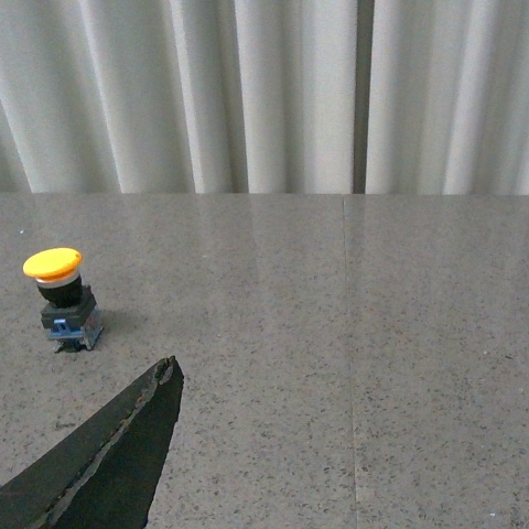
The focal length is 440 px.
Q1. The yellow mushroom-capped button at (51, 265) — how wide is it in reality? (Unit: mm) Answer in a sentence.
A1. For the yellow mushroom-capped button at (51, 265), the width is 39 millimetres.

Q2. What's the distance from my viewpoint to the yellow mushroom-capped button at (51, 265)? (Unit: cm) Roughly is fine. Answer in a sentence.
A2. The estimated depth of the yellow mushroom-capped button at (51, 265) from the camera is 31 centimetres.

